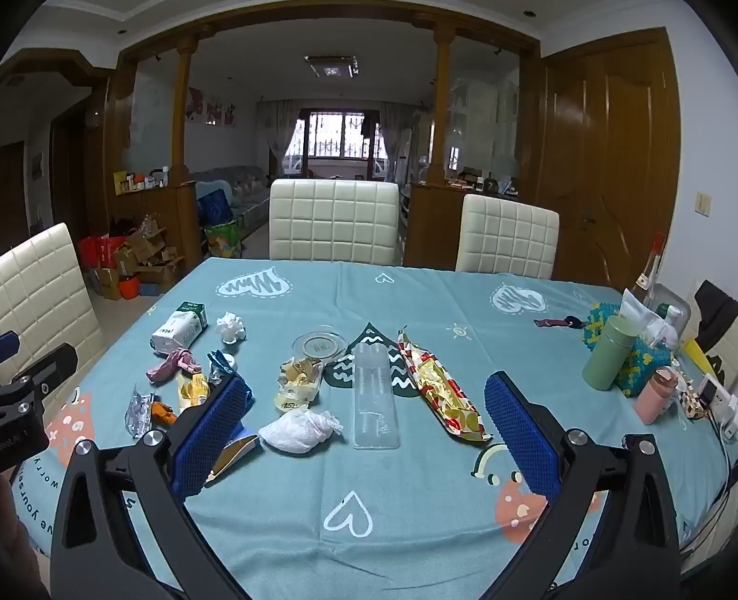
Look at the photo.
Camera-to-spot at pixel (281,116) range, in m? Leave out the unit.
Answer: 4.76
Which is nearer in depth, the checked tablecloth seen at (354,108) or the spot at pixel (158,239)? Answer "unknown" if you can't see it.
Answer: unknown
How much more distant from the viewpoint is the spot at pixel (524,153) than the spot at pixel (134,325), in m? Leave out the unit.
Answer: 1.46
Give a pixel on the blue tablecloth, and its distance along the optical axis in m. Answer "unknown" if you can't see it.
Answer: (414,297), 0.60 metres
